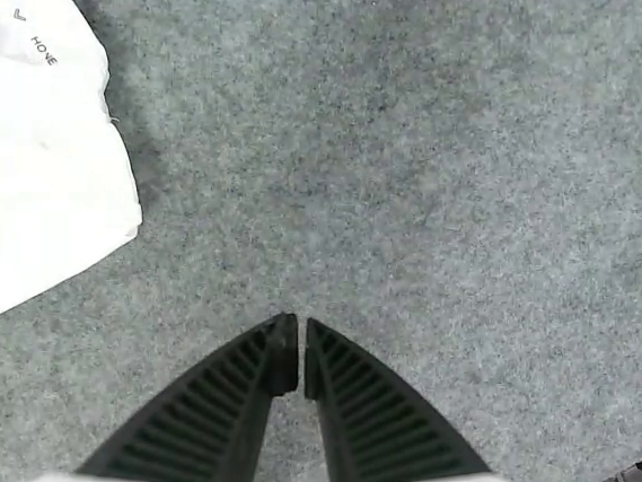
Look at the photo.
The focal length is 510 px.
### Need depth of the white shirt seen at (28,167) from the camera. I need it in meters. Round it.
0.24

### Guess how far point (491,408) is from the lens. I need it in meters. Round it.
0.27

### Length of the straight line joining point (491,408) and the white shirt seen at (28,167)? I need it in meters. Round it.
0.26

### Q: distance between point (349,27) and point (46,472)? I need it in meters. Round it.
0.27

### Tell me how far it is between point (522,461) and point (229,33). I need it in meters. Round it.
0.27

### What is the depth value of point (349,27)? I need it in meters. Round it.
0.25

